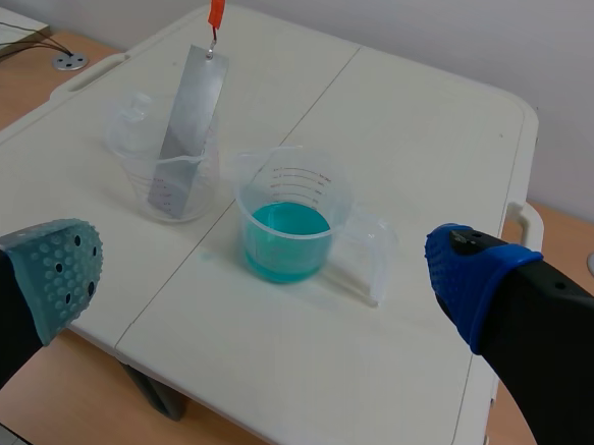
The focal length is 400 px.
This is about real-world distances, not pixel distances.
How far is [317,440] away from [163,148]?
28.3cm

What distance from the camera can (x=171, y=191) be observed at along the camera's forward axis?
34.7 cm

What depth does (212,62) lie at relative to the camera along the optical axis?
34.1 cm

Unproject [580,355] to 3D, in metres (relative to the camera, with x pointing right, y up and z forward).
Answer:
(0.047, -0.022, 0.065)

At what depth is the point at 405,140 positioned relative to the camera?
0.503 meters

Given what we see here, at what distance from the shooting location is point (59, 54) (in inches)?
36.25

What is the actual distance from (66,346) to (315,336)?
38.2cm

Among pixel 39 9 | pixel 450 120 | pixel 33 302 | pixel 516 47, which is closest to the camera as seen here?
pixel 33 302

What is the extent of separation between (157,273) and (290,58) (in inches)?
15.50

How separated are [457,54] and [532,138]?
20.9 cm

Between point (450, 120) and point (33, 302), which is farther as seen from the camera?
point (450, 120)

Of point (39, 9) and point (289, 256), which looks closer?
point (289, 256)

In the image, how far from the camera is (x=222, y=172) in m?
0.438

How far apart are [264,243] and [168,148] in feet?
0.478

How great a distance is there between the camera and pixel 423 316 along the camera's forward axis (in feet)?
1.147

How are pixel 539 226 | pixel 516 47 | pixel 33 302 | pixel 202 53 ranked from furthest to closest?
pixel 516 47 → pixel 539 226 → pixel 202 53 → pixel 33 302

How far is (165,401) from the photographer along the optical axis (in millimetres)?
412

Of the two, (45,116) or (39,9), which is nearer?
(45,116)

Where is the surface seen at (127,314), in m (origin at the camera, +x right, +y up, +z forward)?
(-0.139, -0.075, 0.326)

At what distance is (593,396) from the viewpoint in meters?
0.062

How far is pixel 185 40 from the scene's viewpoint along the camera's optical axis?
1.949 ft

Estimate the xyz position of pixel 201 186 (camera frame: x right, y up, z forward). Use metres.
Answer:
(-0.085, 0.032, 0.357)

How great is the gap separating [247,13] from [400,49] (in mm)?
267
